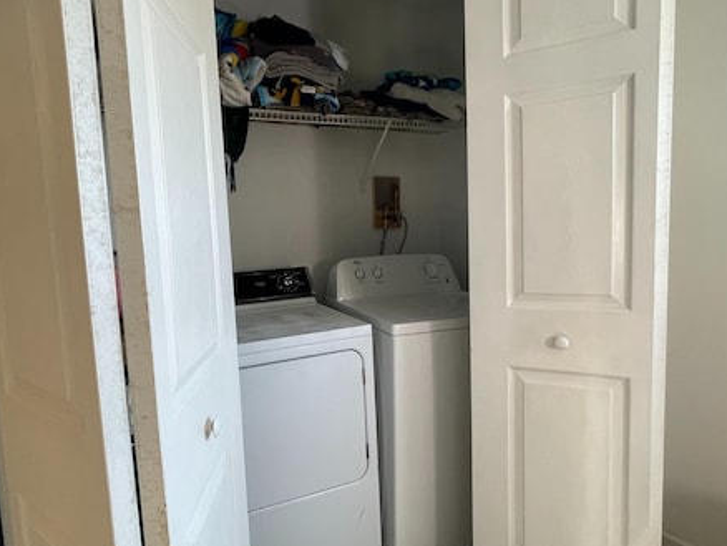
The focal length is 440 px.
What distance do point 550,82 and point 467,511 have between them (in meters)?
1.63

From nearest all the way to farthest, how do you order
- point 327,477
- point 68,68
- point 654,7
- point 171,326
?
point 68,68, point 171,326, point 654,7, point 327,477

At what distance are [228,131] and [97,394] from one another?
139 cm

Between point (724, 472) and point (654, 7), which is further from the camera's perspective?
point (724, 472)

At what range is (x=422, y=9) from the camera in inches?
97.8

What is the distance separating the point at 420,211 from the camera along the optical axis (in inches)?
103

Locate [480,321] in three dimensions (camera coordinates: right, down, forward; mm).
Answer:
(367, 155, 1495)

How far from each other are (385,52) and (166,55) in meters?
1.97

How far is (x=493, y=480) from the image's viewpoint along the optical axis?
1.56 m

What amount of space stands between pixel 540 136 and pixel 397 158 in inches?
48.0

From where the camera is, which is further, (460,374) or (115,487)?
(460,374)

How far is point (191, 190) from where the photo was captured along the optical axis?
2.54 feet

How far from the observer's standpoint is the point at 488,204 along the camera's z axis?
4.69 feet

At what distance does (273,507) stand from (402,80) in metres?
1.94

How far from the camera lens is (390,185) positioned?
8.14 ft

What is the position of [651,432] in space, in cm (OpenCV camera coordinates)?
(80, 45, 136)

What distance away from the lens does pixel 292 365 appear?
1.50m

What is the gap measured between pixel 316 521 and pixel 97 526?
1.14 metres

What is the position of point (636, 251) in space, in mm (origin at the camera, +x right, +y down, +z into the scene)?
(728, -60, 1297)

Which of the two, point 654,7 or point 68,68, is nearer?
point 68,68

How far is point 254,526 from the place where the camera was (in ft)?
4.82

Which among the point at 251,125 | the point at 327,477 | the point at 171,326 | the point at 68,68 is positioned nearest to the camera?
the point at 68,68

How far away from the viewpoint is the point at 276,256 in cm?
217
